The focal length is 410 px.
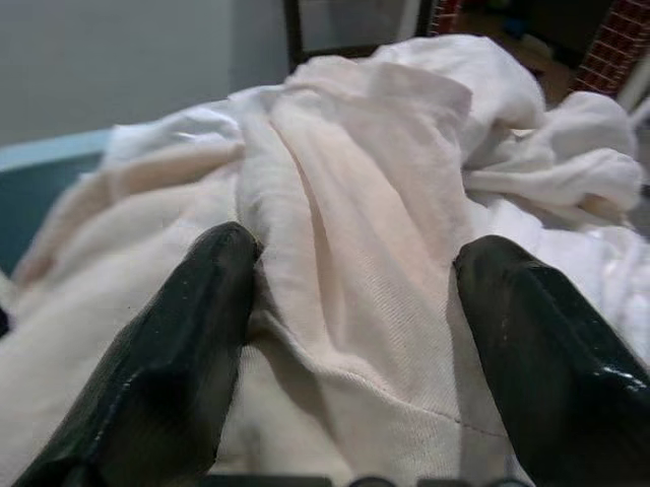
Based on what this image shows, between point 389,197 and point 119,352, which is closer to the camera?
point 119,352

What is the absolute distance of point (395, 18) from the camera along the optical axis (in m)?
1.044

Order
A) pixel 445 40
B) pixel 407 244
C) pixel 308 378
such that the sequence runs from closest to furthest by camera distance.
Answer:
pixel 308 378
pixel 407 244
pixel 445 40

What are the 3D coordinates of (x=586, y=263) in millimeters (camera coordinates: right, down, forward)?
(82, 7, 129)

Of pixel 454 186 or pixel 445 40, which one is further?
pixel 445 40

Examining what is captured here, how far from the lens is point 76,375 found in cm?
8.5

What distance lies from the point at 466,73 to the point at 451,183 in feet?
0.201

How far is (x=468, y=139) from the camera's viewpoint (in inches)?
5.33

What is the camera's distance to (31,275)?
0.129 m

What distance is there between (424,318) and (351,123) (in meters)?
0.070

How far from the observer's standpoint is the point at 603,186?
14.4cm

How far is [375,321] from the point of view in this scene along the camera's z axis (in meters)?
0.087

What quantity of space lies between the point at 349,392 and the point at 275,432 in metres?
0.016

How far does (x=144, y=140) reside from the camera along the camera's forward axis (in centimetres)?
19.9

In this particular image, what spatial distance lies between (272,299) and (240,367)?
0.015m

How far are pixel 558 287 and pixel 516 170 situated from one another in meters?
0.090

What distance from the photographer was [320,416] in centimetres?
7.9

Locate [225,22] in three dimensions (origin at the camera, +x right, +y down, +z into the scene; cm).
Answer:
(-22.6, -48.6, 90.8)

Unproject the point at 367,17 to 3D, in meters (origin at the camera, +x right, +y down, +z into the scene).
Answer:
(0.100, -0.554, 1.012)

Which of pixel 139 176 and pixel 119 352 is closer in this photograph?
pixel 119 352

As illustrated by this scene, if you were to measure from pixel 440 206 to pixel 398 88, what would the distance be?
4.4 centimetres

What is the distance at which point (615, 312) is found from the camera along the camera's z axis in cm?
11.4

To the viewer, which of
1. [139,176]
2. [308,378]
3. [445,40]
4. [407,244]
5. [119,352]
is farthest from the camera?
[445,40]
